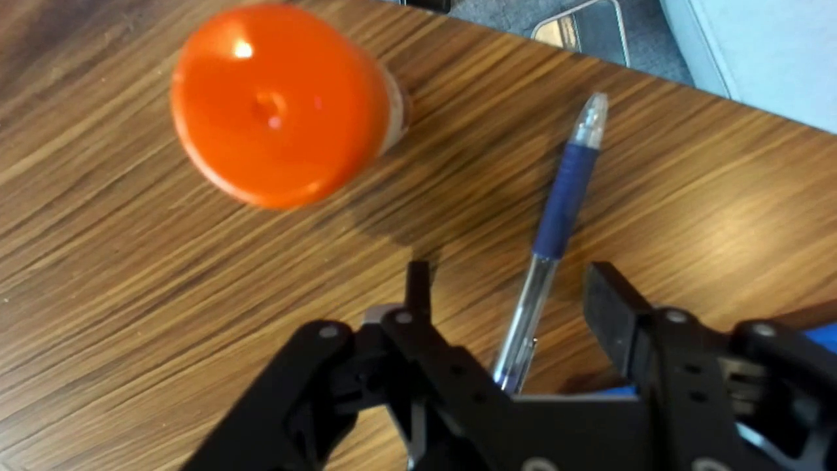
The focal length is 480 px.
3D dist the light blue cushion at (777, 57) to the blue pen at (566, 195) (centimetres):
41.9
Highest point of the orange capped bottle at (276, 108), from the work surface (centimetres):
10.4
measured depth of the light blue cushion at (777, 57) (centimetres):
43.6
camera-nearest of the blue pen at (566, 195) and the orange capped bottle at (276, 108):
orange capped bottle
